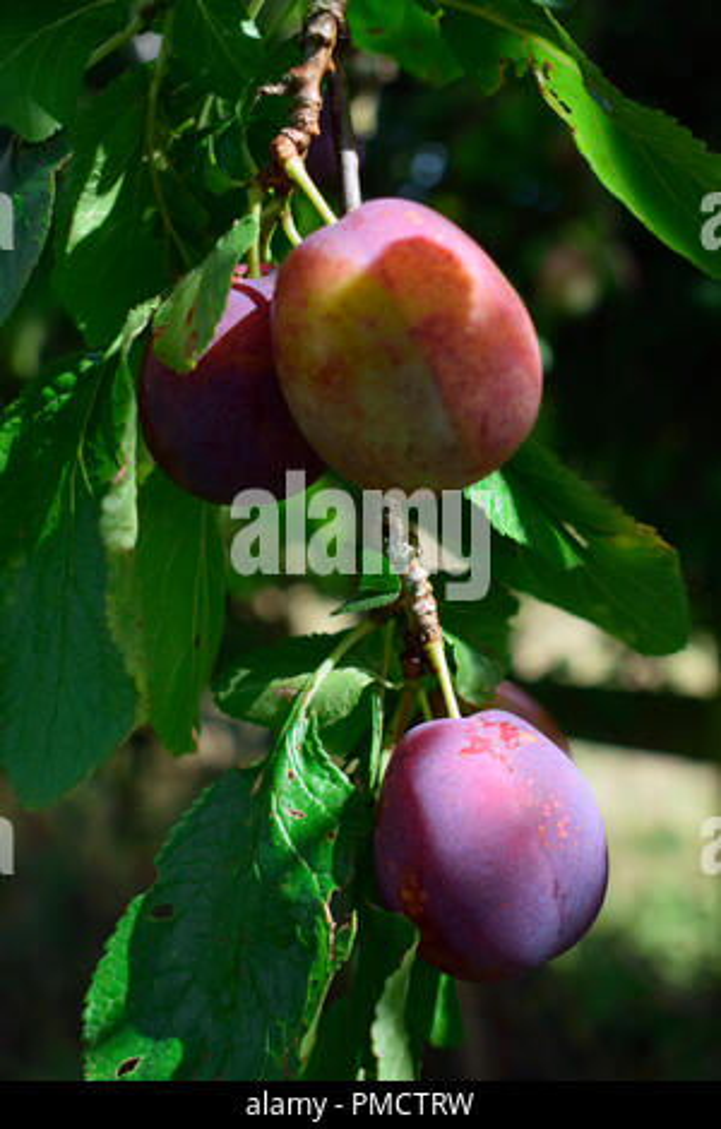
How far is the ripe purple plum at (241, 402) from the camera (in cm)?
42.1
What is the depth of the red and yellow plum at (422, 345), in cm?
40.5
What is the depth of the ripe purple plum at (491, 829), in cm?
43.2
